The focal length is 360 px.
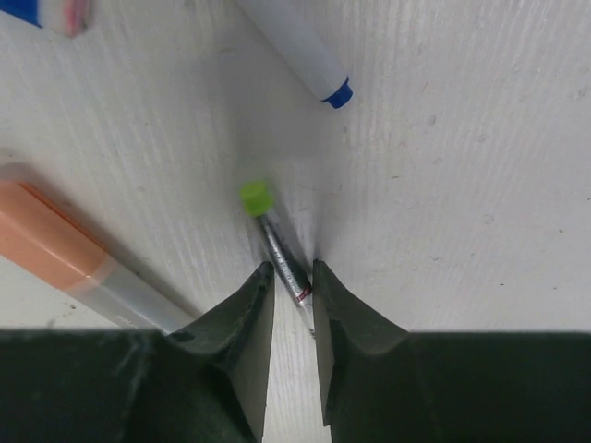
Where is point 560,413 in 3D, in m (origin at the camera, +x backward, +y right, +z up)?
(-0.030, 0.022, -0.016)

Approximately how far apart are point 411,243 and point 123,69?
115 millimetres

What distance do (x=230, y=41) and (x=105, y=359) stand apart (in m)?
0.09

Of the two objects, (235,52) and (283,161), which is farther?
(283,161)

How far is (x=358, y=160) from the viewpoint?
11.9 centimetres

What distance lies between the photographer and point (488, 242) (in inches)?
5.63

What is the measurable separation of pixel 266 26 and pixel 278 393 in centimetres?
20.5

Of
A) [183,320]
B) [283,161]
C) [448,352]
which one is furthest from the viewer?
[183,320]

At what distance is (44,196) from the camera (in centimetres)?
12.5

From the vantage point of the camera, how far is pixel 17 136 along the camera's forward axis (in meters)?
0.11

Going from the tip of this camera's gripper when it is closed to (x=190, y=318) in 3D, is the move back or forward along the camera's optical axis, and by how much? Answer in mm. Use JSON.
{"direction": "forward", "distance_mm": 22}

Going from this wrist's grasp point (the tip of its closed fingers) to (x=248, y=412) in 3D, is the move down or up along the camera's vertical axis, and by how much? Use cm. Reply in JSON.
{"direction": "down", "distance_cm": 1.6}

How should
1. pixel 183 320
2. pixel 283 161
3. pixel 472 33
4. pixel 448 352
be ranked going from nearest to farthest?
1. pixel 448 352
2. pixel 472 33
3. pixel 283 161
4. pixel 183 320

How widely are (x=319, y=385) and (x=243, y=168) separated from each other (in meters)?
0.07

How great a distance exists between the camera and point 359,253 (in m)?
0.15

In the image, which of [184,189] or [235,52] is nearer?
[235,52]

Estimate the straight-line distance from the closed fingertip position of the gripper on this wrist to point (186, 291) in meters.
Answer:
0.05

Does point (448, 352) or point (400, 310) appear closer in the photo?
point (448, 352)

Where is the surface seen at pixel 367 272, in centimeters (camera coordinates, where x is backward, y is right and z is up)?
(-15.3, 3.0, -2.1)

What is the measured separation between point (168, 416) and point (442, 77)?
0.11m

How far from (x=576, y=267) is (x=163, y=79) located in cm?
17.7

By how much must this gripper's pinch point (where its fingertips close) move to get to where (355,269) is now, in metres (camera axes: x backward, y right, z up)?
(-0.002, 0.026, -0.001)

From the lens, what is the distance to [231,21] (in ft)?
0.30

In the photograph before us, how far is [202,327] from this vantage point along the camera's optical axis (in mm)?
79

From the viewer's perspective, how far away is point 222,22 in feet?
0.30

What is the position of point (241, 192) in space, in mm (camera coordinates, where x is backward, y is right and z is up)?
(-125, -19, 11)

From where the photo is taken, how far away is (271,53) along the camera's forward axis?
0.10 metres
